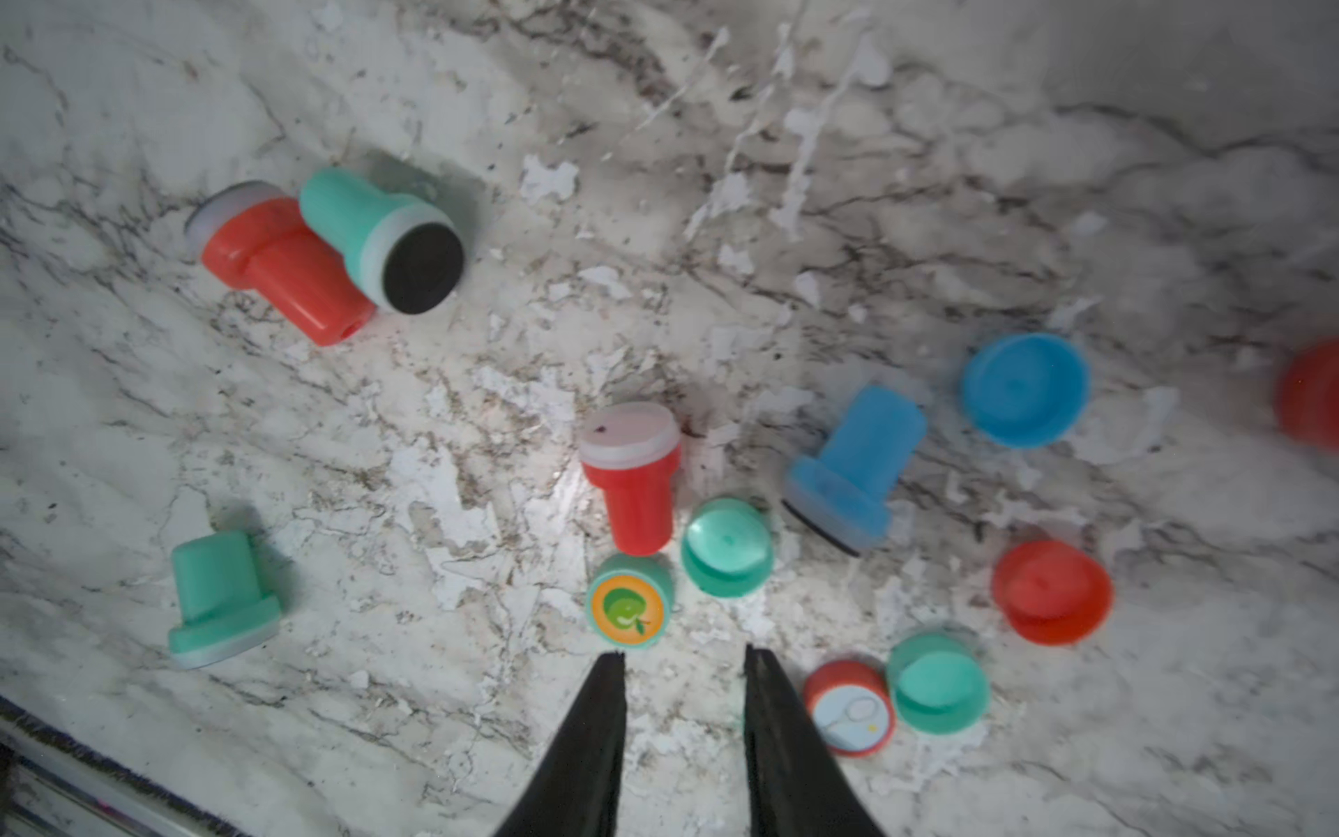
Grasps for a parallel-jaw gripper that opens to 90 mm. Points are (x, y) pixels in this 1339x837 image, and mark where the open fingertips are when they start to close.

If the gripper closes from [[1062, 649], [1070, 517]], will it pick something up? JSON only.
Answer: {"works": true}

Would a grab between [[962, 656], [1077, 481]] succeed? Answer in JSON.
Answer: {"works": false, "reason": "blocked"}

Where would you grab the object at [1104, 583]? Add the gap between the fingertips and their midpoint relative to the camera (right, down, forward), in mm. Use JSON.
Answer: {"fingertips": [[971, 490], [1110, 679]], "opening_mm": 69, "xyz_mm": [103, 44, 130]}

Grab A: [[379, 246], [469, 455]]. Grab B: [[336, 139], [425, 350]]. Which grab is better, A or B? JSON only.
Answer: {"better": "B", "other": "finger_hits_object"}

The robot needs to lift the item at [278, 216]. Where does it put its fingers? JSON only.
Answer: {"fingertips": [[315, 133], [405, 363]]}

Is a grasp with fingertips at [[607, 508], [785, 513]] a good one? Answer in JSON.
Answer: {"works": false, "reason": "blocked"}

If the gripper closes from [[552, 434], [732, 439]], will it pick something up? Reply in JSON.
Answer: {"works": true}

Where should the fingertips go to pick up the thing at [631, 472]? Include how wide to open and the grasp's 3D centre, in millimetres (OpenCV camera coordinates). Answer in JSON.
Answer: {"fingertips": [[565, 477], [727, 471]], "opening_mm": 46, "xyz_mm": [-8, 15, 131]}

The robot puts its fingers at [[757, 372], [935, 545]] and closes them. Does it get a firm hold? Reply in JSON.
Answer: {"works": true}

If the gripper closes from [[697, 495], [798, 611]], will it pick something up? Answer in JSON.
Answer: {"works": false, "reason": "misses"}

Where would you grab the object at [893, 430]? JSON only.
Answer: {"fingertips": [[792, 394], [910, 520]]}

